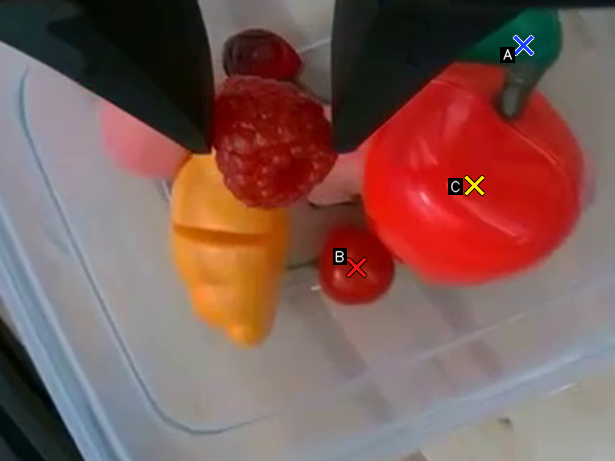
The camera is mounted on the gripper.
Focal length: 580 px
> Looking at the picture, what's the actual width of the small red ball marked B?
2.5 centimetres
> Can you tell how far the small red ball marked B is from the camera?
18.6 centimetres
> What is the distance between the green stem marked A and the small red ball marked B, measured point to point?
8.2 centimetres
